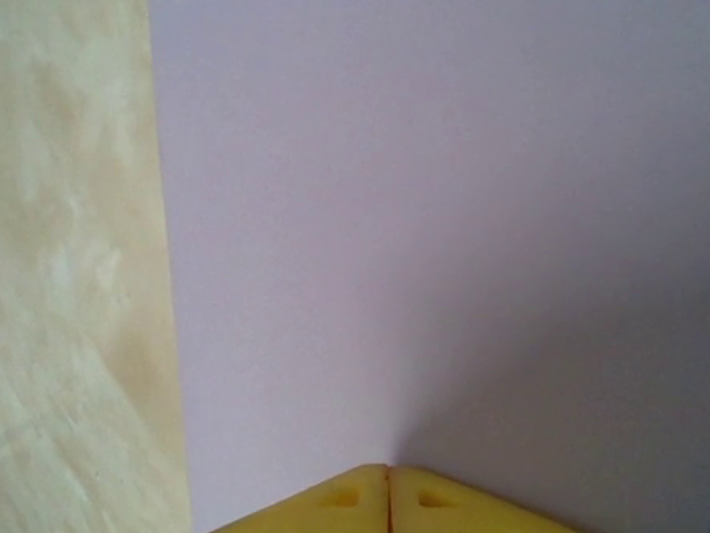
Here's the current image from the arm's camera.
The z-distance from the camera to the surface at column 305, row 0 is 8.8 cm.
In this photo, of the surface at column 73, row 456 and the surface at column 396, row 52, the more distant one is the surface at column 73, row 456.
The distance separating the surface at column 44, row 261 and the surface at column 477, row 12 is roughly 15.0 cm.
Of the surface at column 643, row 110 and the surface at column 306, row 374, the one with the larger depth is the surface at column 306, row 374.
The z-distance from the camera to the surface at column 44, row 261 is 17.9 cm.
